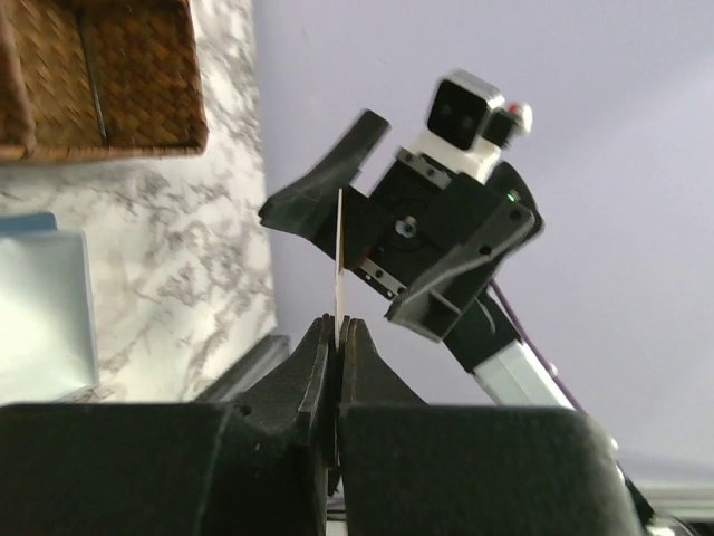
So which is further, the spot at pixel [128, 343] or the spot at pixel [157, 109]? The spot at pixel [128, 343].
Report the point-to-point distance between the spot at pixel [685, 41] and the spot at pixel [115, 61]. No need to be exact. About 616 mm.
Please report the distance between the lens and the spot at pixel [115, 61]. No need to be exact. About 275 mm.
depth from camera for the spot at pixel [624, 151]
No need to be exact. About 561 mm.
How far is the spot at pixel [124, 366] located from the spot at pixel [694, 68]? No need to be exact. About 688 mm.
